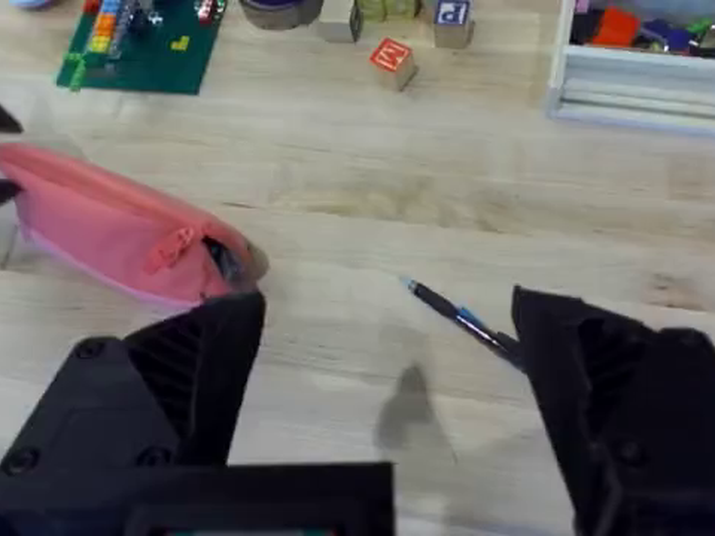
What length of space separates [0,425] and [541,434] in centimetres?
43.9

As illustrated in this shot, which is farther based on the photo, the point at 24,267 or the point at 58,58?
the point at 58,58

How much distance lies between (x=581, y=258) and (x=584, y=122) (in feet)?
0.409

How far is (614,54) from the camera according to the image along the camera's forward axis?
0.429 m

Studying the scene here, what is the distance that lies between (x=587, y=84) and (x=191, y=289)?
1.211 ft

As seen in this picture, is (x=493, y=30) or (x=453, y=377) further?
(x=493, y=30)

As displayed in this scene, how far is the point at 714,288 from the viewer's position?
400 mm

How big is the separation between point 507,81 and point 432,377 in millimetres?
275

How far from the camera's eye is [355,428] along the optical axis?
418 mm

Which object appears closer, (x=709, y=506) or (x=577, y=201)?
(x=709, y=506)

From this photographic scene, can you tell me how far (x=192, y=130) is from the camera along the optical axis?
532 mm

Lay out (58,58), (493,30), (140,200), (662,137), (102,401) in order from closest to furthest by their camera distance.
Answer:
(102,401) → (140,200) → (662,137) → (493,30) → (58,58)

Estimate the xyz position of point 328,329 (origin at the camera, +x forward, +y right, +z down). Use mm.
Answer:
(445, -23, 50)

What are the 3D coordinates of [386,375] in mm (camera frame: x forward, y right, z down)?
(426, 23, 84)

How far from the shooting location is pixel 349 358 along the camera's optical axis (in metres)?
0.435

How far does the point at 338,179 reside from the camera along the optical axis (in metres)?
0.487

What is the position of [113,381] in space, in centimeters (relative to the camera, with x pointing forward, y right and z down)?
(13.0, -5.6, 2.6)

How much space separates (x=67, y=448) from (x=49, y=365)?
424 millimetres

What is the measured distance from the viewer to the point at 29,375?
18.94 inches

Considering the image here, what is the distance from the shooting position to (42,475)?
10.6 cm

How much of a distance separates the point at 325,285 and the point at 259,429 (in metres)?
0.125

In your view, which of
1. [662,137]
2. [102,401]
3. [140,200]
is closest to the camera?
[102,401]

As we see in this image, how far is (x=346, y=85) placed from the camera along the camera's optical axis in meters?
0.516
